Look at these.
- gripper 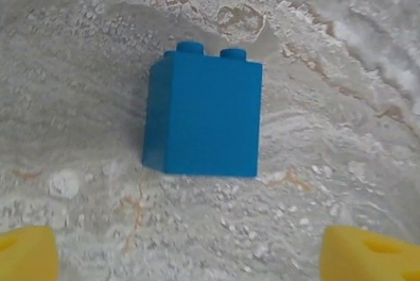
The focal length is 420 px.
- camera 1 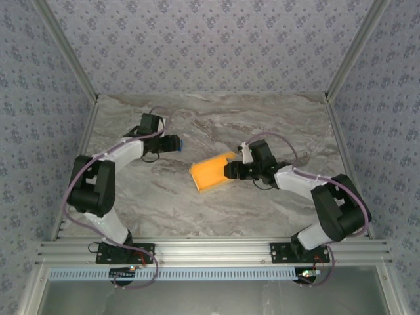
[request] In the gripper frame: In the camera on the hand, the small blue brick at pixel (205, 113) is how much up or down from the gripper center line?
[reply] Up by 8 mm
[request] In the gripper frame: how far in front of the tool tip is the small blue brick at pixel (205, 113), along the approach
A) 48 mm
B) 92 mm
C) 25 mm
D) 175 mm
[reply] A
